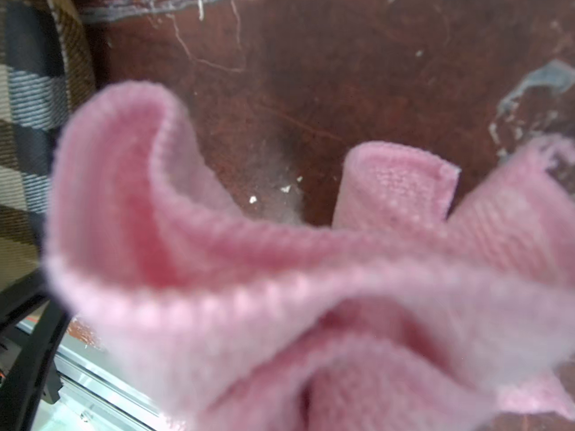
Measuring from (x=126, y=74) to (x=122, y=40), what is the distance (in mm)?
11

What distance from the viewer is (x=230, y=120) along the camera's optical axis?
106 mm

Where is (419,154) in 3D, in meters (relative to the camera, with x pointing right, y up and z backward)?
(0.038, 0.016, -0.083)

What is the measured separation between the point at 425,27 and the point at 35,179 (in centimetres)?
14.7

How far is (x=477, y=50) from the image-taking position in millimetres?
70

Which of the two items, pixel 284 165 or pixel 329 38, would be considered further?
pixel 284 165

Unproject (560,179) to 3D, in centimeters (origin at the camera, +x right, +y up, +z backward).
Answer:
(7.1, 0.9, -7.2)

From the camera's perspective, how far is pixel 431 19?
0.071m

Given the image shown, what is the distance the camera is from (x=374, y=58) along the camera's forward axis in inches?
3.14

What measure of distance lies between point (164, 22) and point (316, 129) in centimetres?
5.9

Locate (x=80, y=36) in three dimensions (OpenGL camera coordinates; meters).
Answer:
(-0.071, 0.058, -0.110)

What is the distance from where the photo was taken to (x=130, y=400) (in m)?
0.241

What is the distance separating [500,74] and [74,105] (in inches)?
5.40

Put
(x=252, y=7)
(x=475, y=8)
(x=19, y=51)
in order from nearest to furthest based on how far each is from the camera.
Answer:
(x=475, y=8) < (x=252, y=7) < (x=19, y=51)

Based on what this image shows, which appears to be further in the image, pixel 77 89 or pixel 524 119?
pixel 77 89

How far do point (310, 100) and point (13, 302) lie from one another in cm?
14.3

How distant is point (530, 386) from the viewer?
0.100 meters

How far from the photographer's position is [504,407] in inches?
4.19

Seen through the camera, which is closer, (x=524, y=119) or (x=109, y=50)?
(x=524, y=119)

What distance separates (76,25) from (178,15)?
1.52 inches

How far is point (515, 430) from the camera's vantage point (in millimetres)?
111

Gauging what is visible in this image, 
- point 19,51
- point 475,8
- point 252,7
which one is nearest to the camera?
point 475,8

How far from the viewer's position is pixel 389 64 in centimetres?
7.9
